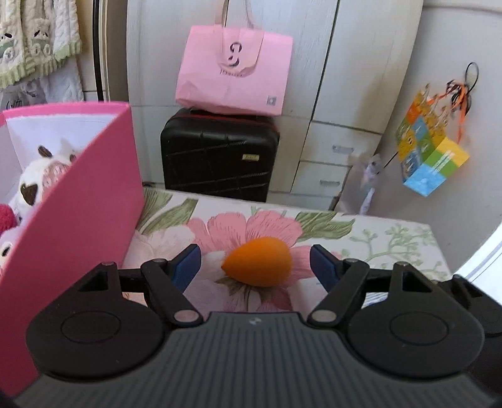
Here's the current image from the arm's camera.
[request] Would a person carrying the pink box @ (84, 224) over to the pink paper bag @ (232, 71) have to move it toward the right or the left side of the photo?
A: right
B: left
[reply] A
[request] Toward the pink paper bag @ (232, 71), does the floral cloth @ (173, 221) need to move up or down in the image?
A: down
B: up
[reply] B
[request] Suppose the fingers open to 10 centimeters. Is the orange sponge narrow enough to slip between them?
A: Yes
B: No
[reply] A
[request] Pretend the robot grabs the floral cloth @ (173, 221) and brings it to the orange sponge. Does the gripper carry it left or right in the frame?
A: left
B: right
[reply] B
